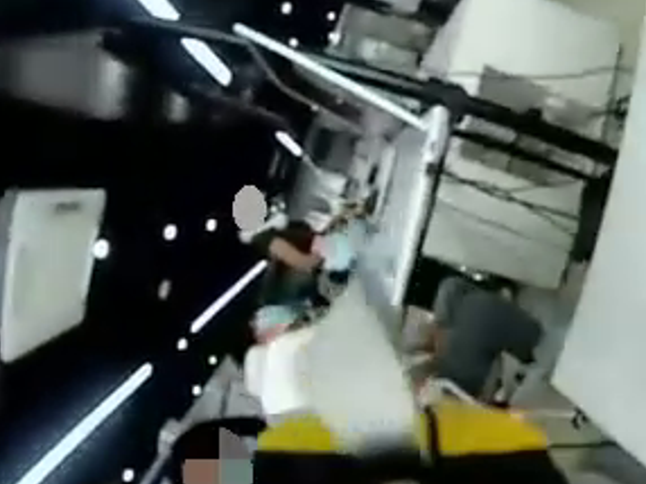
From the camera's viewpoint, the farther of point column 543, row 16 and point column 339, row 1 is point column 339, row 1.
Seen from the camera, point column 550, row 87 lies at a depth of 1.69 m.
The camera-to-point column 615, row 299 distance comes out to 0.36 m.
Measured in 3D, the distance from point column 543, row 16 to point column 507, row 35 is 0.20 m.
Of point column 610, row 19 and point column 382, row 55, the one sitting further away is point column 382, row 55.
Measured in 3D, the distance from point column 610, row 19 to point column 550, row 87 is 0.62 m.
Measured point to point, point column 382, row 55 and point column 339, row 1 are 0.81 m apart.
